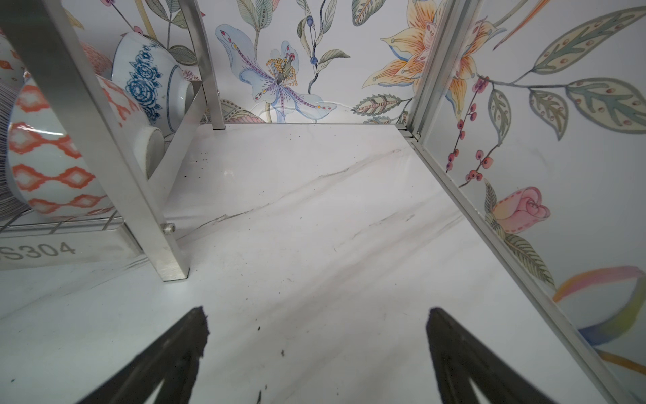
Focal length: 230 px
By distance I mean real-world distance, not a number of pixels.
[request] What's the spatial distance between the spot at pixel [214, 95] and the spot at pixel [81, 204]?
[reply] 24.2 cm
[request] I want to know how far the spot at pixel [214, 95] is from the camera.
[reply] 35.3 cm
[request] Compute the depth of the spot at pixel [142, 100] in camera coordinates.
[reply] 23.6 cm
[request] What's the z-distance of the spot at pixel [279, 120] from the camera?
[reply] 47.0 cm
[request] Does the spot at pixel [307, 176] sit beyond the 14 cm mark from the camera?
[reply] yep
